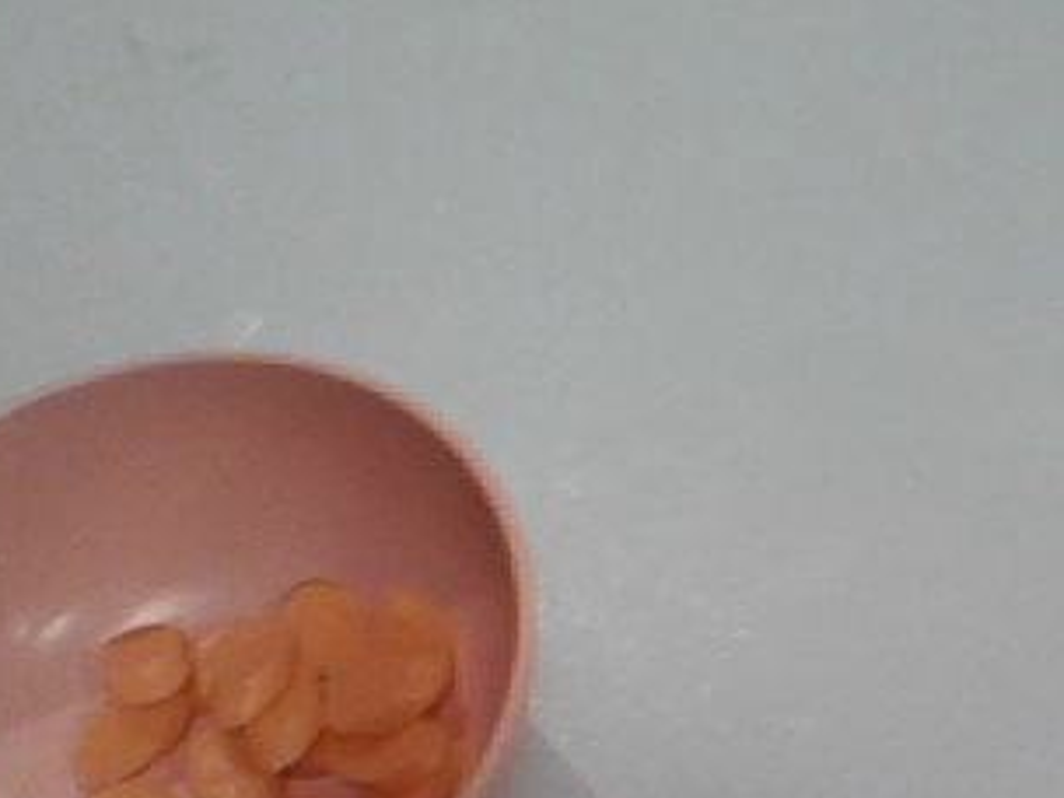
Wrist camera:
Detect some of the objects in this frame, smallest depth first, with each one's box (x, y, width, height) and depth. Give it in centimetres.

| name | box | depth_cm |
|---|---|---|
| orange carrot slice | [312, 718, 140, 73] | 31.8 |
| orange carrot slice | [242, 654, 84, 120] | 32.3 |
| orange carrot slice | [326, 592, 129, 143] | 32.7 |
| orange carrot slice | [74, 693, 118, 98] | 32.9 |
| orange carrot slice | [196, 616, 98, 112] | 33.6 |
| orange carrot slice | [98, 623, 94, 84] | 33.6 |
| orange carrot slice | [280, 581, 91, 95] | 33.9 |

